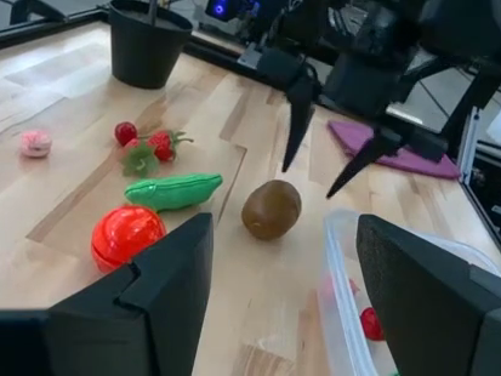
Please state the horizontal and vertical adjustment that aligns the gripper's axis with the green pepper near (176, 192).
Go 8.0 centimetres left and 9.5 centimetres down.

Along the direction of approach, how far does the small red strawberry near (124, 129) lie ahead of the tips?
32.0 centimetres forward.

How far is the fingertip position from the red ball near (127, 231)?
The gap is 20.0 centimetres.

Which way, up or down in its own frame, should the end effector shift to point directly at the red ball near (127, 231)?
It's down in the gripper's frame.

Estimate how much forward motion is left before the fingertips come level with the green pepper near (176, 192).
Around 23.6 centimetres forward.

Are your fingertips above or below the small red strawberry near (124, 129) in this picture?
In the picture, the fingertips are below the small red strawberry near (124, 129).

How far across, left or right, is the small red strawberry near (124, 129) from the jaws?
15.0 centimetres left, more or less.

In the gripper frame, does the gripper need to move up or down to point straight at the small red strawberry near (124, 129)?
Go down.

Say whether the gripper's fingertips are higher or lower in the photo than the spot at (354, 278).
The gripper's fingertips are higher in the photo.

